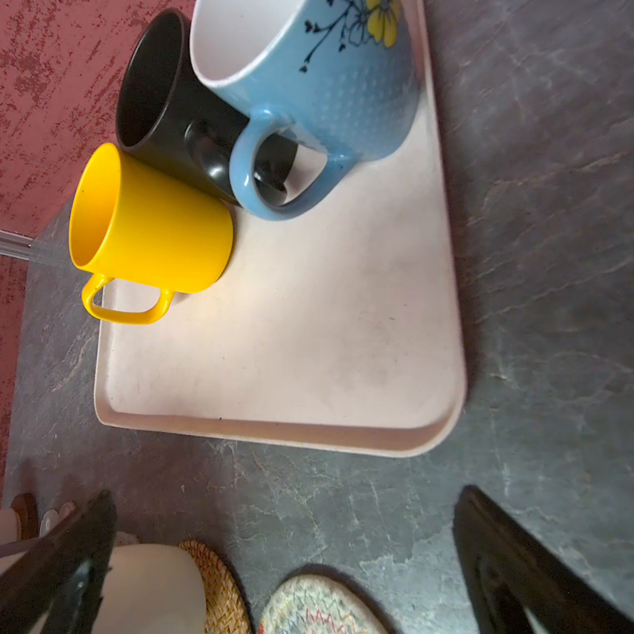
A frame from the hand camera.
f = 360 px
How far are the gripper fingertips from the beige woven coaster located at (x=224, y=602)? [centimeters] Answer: 20 cm
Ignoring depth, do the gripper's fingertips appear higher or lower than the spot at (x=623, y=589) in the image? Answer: higher
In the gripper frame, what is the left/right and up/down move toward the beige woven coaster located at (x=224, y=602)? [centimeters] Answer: left: 3 cm / down: 18 cm
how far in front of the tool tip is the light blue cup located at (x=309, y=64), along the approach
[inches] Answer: 4 in
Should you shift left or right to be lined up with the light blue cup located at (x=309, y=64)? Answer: right
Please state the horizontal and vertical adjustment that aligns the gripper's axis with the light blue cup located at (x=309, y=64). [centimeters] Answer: right: 1 cm / up: 10 cm
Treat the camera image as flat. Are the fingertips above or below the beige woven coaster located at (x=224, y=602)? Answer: above
